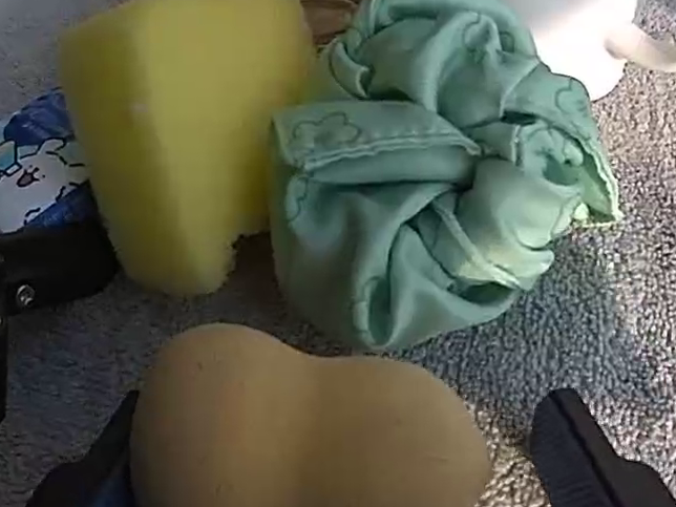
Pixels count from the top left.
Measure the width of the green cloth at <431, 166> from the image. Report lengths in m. 0.070
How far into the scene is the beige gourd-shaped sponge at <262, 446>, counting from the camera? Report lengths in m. 0.087
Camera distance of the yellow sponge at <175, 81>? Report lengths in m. 0.119
